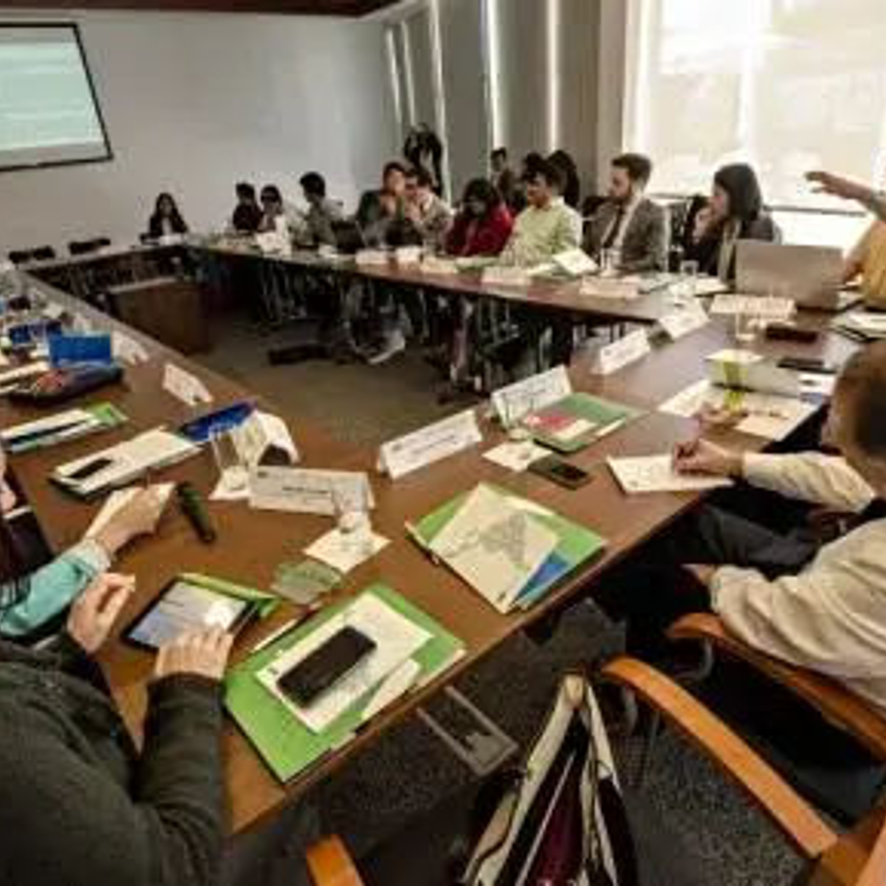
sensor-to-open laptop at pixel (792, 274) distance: 2.3 m
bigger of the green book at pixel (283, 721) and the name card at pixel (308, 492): the green book
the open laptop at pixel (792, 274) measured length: 0.4 m
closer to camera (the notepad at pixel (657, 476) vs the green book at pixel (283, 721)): the green book
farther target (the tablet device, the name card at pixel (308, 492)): the name card
